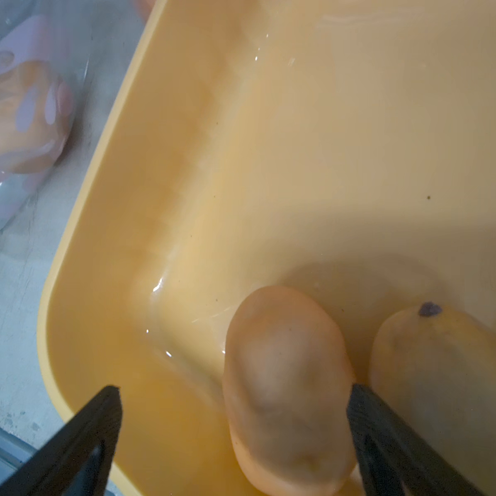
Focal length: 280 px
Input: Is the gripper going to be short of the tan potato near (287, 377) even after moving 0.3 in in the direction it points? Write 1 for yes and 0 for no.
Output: 1
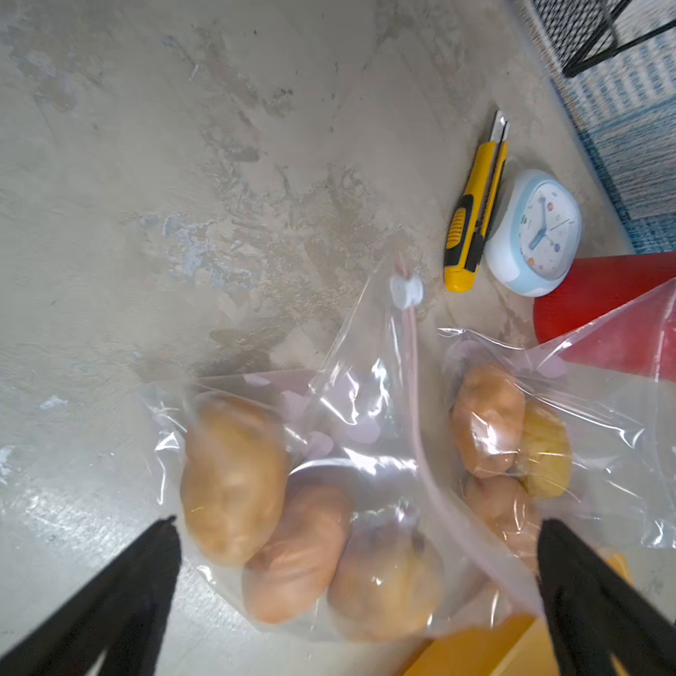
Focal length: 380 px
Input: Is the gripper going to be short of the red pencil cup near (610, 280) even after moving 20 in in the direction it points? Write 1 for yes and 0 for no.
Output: 0
